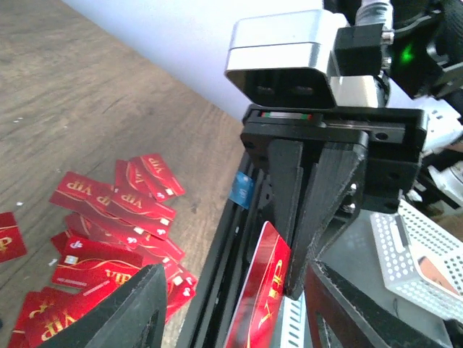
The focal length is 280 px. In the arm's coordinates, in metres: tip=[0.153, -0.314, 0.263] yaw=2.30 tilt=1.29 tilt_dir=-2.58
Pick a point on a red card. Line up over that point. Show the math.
Red card: at (265, 291)
Going straight down, the gripper lands: below the image
Error right in the image ≈ 0.022 m
Error up in the image ≈ 0.007 m
Image right, in the arm's axes = (cos(yaw), sin(yaw)) = (cos(2.30), sin(2.30)) = (-0.666, 0.746)
Image up, in the arm's axes = (-sin(yaw), cos(yaw)) = (-0.746, -0.666)
Move = error right * image right + error up * image up = 0.022 * (-0.666, 0.746) + 0.007 * (-0.746, -0.666) = (-0.020, 0.012) m
Goal = tip + move = (0.153, -0.314) + (-0.020, 0.012) = (0.133, -0.302) m
Length of the move = sqrt((-0.020)^2 + 0.012^2) = 0.023 m
Lined up already (within 0.02 m)? 0.023 >= 0.02, so no
